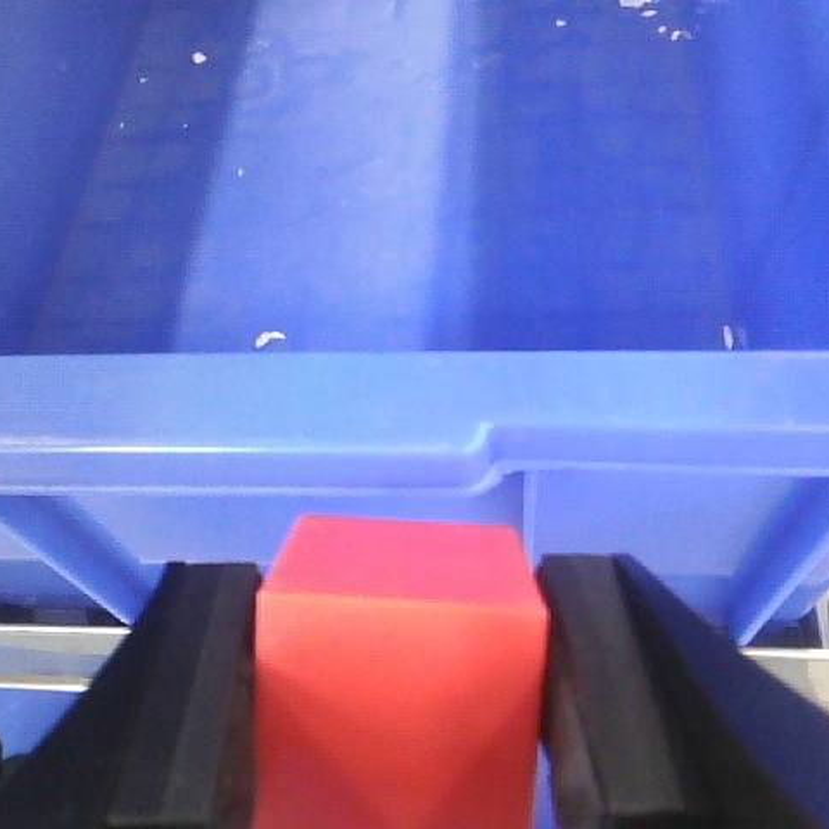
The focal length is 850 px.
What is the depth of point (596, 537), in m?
0.23
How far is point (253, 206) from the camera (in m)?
0.43
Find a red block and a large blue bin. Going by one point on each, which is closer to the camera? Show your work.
Red block: pixel (403, 631), depth ≈ 9.6 cm
Large blue bin: pixel (591, 268), depth ≈ 38.7 cm
Depths: 9.6 < 38.7
Closer to the camera: red block
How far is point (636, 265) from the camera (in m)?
0.39
